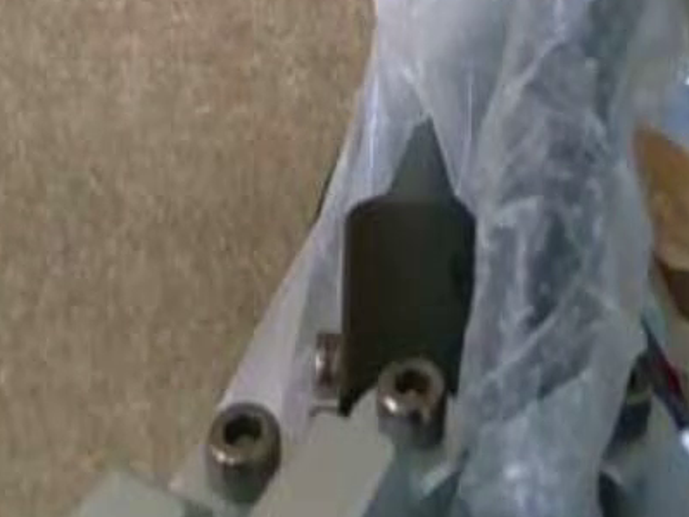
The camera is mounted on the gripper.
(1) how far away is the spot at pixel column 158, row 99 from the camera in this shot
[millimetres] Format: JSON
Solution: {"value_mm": 451}
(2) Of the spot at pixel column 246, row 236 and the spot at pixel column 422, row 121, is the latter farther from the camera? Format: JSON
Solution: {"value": false}
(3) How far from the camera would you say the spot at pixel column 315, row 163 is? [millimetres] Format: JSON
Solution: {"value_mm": 465}
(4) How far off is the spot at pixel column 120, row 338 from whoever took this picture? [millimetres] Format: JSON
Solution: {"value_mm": 421}
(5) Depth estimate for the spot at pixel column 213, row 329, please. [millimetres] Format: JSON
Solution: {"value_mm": 433}
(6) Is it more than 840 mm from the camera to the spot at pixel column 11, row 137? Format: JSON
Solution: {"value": false}
